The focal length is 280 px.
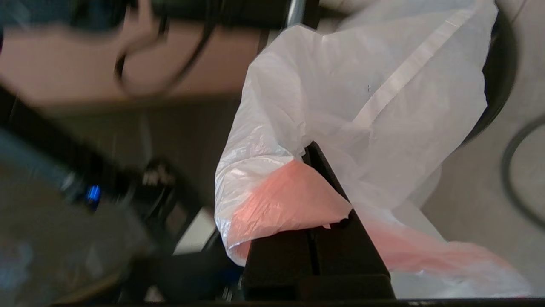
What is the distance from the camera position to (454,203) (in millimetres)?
614

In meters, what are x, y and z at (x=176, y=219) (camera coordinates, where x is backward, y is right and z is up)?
(-0.619, -0.217, -0.147)

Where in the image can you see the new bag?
[341,94]

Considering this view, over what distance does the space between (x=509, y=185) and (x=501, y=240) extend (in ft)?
0.405

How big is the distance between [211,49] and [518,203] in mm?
838

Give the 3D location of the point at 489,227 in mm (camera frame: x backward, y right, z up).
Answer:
(-578, 462, -155)

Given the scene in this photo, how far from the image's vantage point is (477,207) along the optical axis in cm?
58.4

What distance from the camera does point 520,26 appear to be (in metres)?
0.473

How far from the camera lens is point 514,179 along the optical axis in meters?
0.528

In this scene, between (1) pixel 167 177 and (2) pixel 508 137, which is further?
(1) pixel 167 177

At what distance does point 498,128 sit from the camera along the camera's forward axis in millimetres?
527

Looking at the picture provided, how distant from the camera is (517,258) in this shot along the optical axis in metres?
0.556

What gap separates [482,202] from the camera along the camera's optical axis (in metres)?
0.576

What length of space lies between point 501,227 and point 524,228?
3.6cm

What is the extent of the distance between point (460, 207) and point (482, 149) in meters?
0.140

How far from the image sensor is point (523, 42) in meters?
0.476
